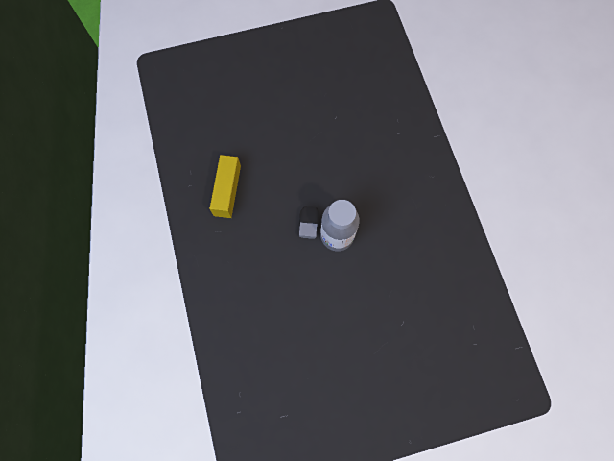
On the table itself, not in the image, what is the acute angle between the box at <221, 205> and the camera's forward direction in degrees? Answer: 7 degrees
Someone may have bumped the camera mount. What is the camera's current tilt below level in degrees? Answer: 73 degrees
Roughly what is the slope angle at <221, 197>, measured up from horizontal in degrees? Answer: 0 degrees
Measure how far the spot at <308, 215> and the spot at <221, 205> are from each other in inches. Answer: 4.3 inches
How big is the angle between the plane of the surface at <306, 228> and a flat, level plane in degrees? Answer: 2 degrees
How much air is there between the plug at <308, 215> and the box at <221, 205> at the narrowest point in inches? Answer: 3.4 inches
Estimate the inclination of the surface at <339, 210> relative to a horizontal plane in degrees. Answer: 0 degrees
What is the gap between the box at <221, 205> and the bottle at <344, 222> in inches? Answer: 4.5 inches
